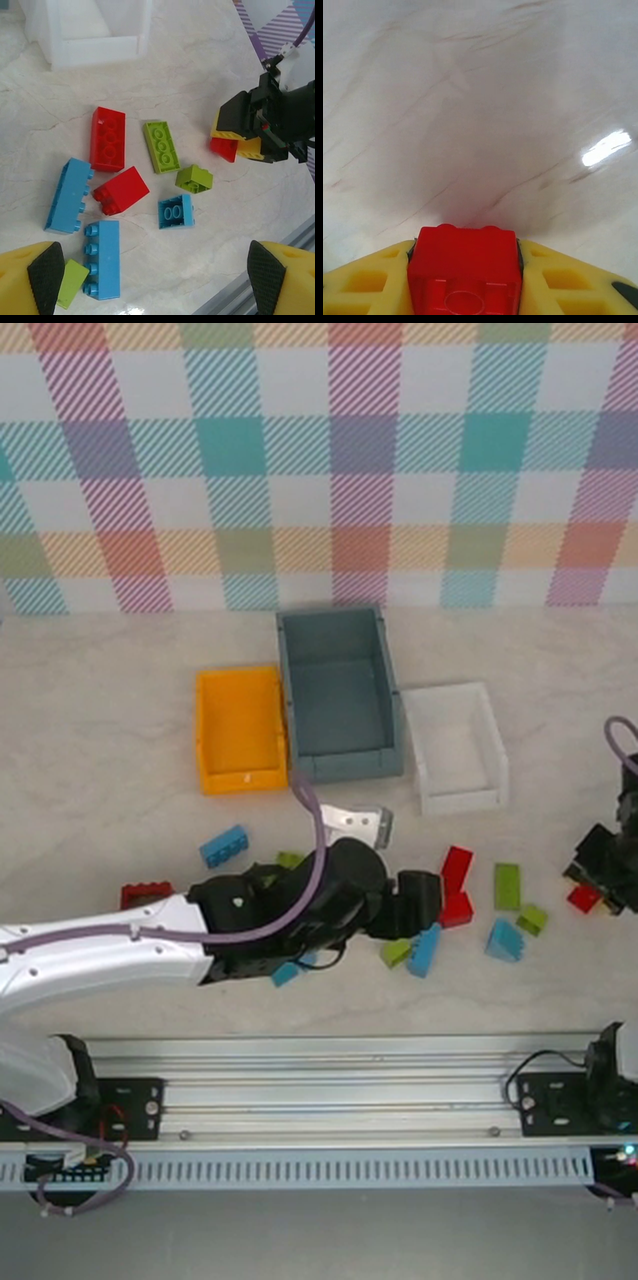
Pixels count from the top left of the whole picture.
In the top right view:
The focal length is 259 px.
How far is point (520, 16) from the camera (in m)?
0.071
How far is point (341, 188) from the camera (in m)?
0.107
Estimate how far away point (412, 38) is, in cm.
7.9
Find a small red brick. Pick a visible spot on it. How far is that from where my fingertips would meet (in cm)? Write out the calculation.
Where the fingertips would meet: at (465, 255), depth ≈ 9.3 cm
Small red brick: at (464, 269), depth ≈ 7.2 cm
Forward = object depth - fingertip depth = 7.2 - 9.3 = -2.1 cm
Right of the fingertips ≈ -0.1 cm
Down from the fingertips ≈ -0.4 cm
Straight-line distance = √(forward² + right² + down²) = √((-2.1)² + (-0.1)² + (-0.4)²) = 2.1 cm
